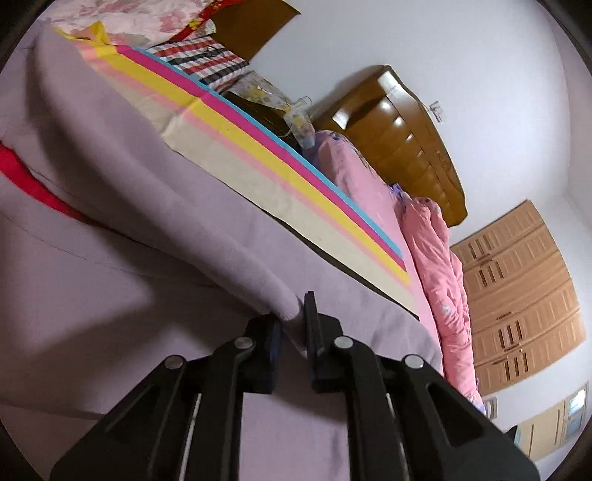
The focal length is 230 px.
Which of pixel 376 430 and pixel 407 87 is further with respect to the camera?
pixel 407 87

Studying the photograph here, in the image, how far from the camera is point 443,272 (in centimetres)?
103.8

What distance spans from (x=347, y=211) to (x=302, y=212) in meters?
0.17

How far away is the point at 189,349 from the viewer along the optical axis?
11.9cm

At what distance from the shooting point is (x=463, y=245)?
249.3 centimetres

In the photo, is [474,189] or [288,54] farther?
[474,189]

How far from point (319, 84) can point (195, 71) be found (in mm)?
851

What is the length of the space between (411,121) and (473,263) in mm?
2164

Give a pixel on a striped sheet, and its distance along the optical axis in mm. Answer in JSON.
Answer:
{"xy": [259, 155], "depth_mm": 328}

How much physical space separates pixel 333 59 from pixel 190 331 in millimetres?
1530

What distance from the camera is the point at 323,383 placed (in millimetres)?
61

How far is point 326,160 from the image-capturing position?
104.5cm

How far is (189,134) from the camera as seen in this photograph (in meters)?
0.24

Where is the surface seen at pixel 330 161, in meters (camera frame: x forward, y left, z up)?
(1.029, -0.172, 0.387)

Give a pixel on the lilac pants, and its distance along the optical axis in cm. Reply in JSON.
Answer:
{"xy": [155, 207], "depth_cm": 9.0}

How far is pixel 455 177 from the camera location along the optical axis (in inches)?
63.13

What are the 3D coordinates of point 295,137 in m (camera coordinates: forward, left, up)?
(1.093, -0.004, 0.543)

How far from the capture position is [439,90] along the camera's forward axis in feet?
3.56

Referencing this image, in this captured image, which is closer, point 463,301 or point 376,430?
point 376,430
